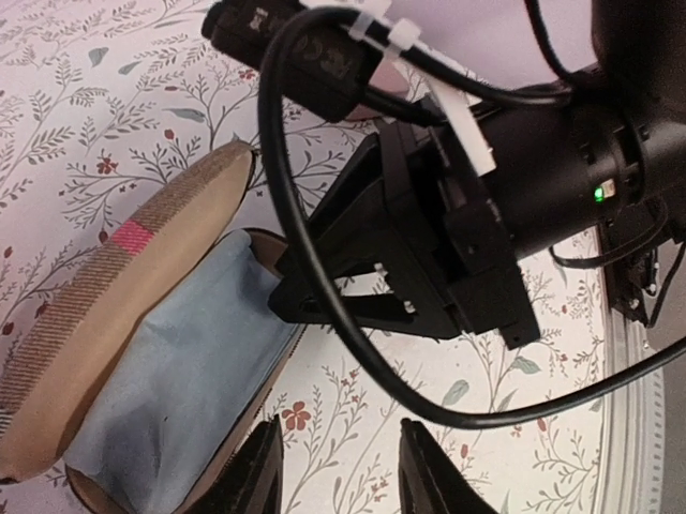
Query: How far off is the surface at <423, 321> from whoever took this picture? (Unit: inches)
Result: I'd say 5.3 in.
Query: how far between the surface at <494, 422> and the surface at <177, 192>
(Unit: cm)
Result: Somewhere around 12.0 cm.
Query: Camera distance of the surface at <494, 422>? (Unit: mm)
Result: The depth is 84 mm.
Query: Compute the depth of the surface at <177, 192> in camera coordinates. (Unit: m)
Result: Estimated at 0.114 m.
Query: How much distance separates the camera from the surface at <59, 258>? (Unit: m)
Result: That's 0.156 m.
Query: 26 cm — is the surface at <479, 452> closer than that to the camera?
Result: Yes.
